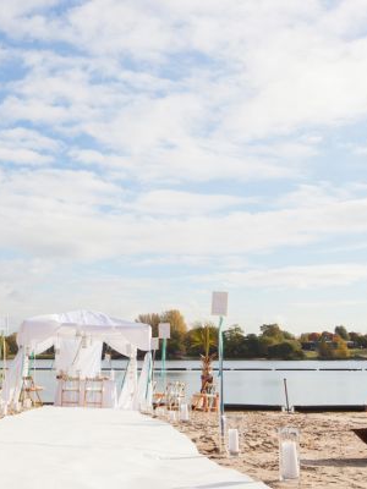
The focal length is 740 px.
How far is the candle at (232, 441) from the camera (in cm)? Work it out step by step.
Endpoints: (232, 428), (233, 454)
Real span ≈ 25.6 cm
Apparent span = √((233 - 232)² + (454 - 428)²) = 26 px
Depth = focal length · real span / apparent span = 740 · 25.6 / 26 = 728.6 cm
